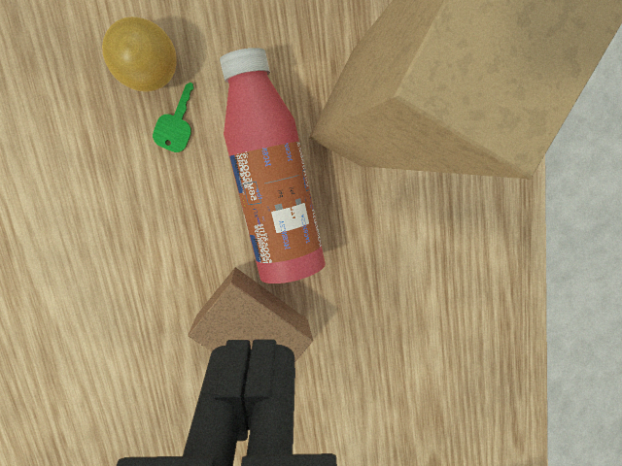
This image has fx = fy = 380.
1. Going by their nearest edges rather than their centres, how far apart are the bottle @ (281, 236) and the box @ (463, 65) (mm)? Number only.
10
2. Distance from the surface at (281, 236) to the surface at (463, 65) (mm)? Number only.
166
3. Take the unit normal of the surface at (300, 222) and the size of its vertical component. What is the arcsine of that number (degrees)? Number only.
59
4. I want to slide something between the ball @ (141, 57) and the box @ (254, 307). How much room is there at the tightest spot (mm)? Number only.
135
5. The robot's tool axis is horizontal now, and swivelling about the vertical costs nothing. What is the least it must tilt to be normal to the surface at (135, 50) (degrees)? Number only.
79
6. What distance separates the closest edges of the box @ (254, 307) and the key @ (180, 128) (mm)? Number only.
95
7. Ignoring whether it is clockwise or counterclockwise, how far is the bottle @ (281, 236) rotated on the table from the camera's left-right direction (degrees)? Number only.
78
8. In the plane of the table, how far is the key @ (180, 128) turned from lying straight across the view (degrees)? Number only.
66
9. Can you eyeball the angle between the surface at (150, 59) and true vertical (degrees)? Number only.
55
